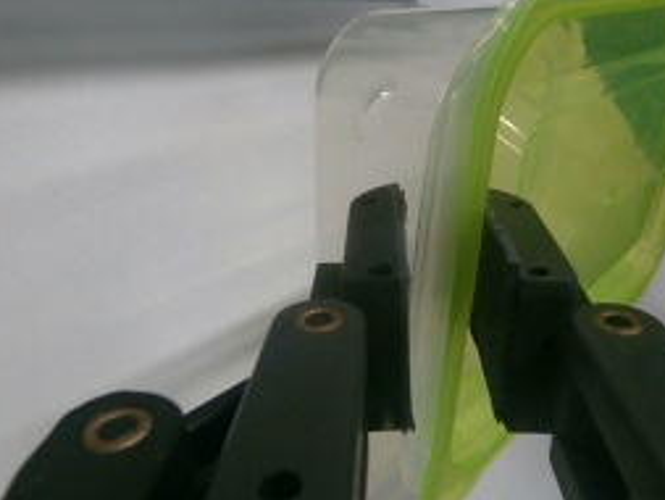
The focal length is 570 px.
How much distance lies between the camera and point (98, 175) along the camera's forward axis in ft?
0.697

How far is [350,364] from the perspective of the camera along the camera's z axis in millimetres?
67

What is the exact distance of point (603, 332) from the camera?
70mm

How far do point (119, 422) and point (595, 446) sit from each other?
2.25 inches

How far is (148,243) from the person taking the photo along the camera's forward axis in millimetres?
212

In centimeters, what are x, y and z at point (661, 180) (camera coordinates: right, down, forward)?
(12.1, -2.6, 19.6)

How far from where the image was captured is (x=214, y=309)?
0.214 metres

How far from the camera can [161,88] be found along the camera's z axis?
242 mm

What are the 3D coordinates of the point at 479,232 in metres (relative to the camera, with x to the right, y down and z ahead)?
(0.026, -0.003, 0.099)

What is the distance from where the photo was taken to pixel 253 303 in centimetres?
22.2

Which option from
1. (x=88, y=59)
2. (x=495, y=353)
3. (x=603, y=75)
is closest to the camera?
(x=495, y=353)

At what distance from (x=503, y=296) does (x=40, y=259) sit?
0.158 metres

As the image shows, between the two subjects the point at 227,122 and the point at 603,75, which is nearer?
the point at 603,75

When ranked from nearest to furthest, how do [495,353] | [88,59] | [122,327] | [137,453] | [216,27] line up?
1. [137,453]
2. [495,353]
3. [122,327]
4. [88,59]
5. [216,27]

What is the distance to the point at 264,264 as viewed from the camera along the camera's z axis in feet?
0.763

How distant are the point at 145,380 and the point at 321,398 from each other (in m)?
0.144

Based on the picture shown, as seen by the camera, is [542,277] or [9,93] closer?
[542,277]

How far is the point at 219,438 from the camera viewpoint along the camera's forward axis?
0.073 metres

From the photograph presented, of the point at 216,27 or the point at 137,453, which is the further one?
the point at 216,27

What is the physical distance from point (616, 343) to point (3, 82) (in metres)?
0.216

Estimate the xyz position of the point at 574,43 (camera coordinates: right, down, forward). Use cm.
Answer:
(7.0, -6.0, 15.7)

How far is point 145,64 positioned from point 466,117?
188 millimetres

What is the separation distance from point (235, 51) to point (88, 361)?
0.158m
